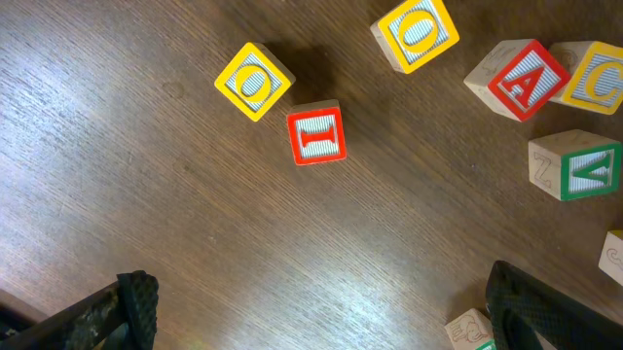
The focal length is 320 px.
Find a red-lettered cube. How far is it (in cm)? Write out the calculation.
Location: (314, 118)
Edges: (290, 137), (341, 129)
Apparent size = √((341 - 290)² + (137 - 129)²) = 52 px
Actual size ≈ 2.9 cm
Depth = focal length × actual size / apparent size = 320 × 2.9 / 52 = 17.8 cm
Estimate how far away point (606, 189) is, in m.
0.177
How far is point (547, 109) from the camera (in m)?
0.192
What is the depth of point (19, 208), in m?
0.239
